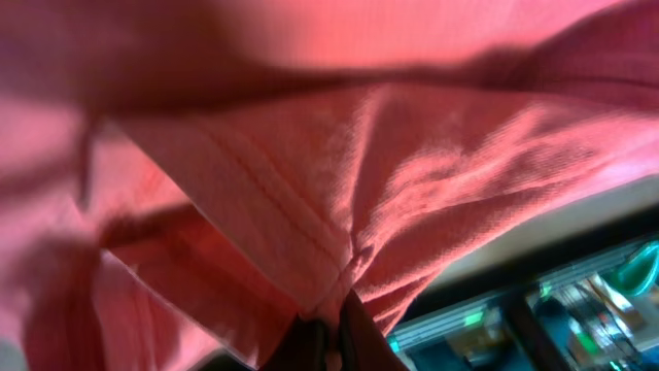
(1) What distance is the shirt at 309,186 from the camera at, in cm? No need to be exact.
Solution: 10 centimeters
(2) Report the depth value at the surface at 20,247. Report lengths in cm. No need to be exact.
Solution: 10 centimeters
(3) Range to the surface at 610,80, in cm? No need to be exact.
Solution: 13 centimeters
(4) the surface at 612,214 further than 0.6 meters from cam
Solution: no
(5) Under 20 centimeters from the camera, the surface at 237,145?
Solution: yes
